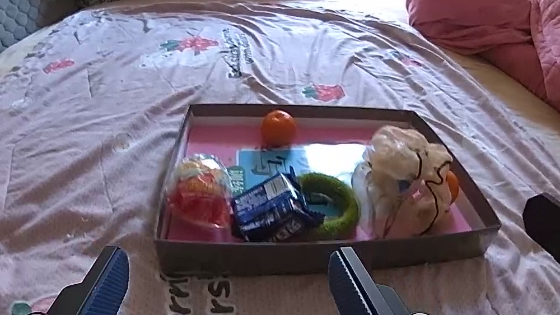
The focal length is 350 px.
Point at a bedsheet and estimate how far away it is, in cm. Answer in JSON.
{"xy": [64, 149], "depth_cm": 38.0}
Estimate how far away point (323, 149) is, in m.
0.393
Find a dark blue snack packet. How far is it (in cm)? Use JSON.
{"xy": [273, 211], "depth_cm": 25.5}
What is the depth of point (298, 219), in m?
0.252
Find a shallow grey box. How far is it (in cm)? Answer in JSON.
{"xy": [180, 256], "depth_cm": 24.6}
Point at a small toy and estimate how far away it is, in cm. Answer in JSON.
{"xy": [198, 190], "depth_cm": 26.8}
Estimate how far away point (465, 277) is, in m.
0.235
